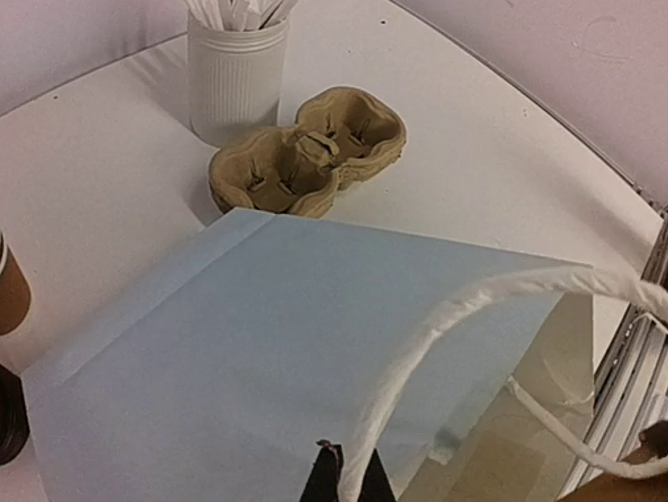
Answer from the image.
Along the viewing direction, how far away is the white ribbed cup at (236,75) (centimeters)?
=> Depth: 40 cm.
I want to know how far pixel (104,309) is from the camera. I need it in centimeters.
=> Estimated at 35 cm.
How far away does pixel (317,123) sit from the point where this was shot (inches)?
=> The depth is 18 in.
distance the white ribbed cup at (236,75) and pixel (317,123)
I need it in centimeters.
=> About 10 cm.
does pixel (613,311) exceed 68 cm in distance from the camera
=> no
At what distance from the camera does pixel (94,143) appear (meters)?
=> Approximately 0.46 m.
